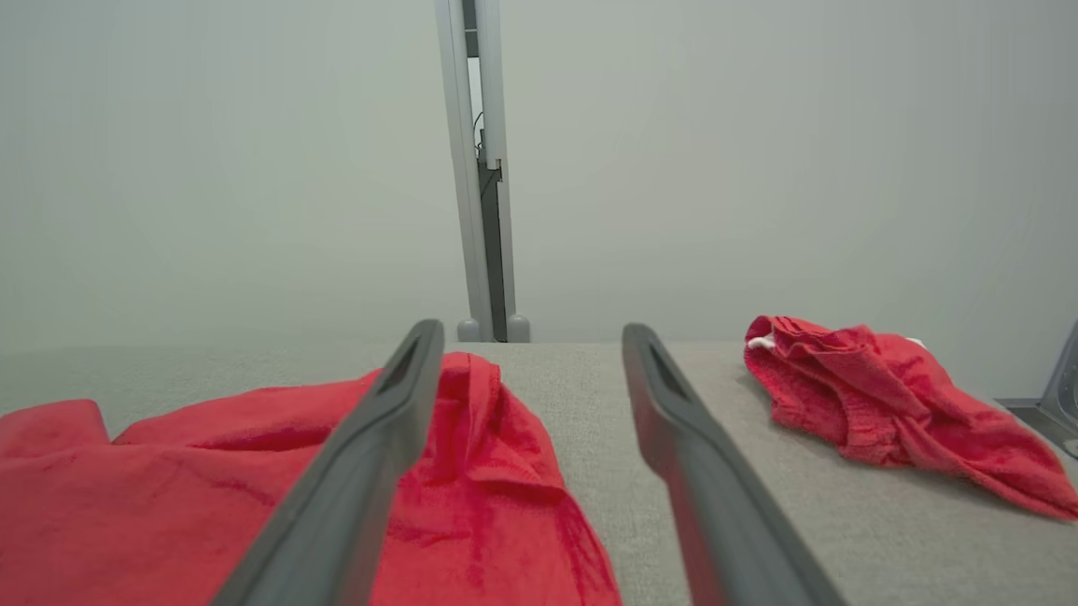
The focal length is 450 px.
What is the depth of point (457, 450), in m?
0.245
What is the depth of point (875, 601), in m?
0.194
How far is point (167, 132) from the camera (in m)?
0.683
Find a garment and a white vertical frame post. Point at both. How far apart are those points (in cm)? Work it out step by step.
Garment: pixel (861, 388), depth ≈ 26.4 cm
White vertical frame post: pixel (468, 216), depth ≈ 72.5 cm
Gap across the image ≈ 38.7 cm
Depth gap = 72.5 − 26.4 = 46.1 cm
Total distance = √(gap across the image² + depth gap²) = √(38.7² + 46.1²) = 60.2 cm
